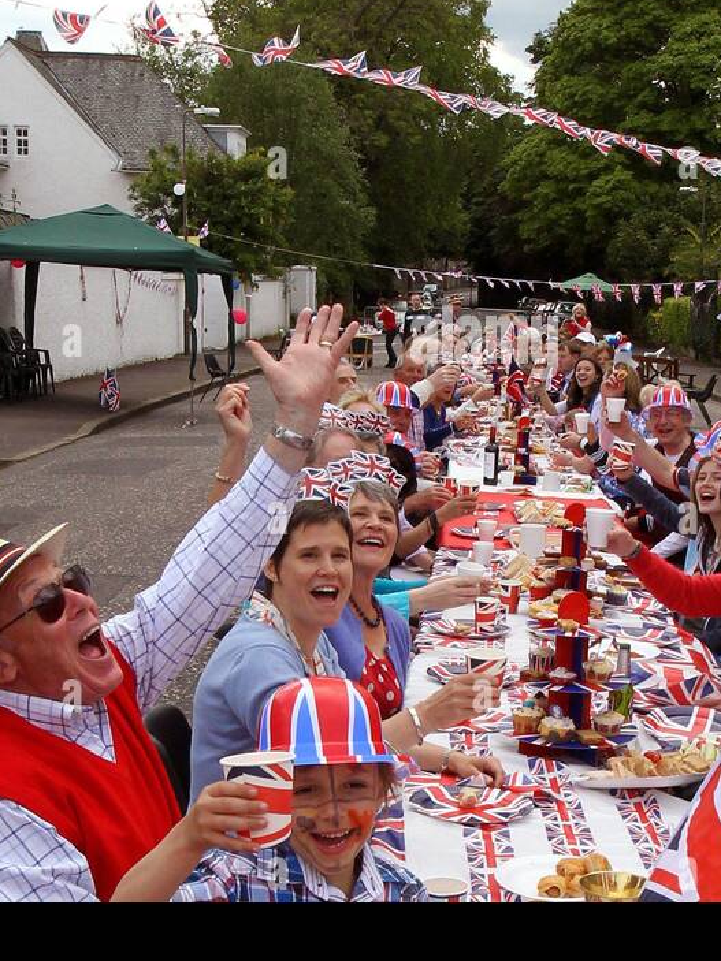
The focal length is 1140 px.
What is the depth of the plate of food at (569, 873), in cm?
274.6
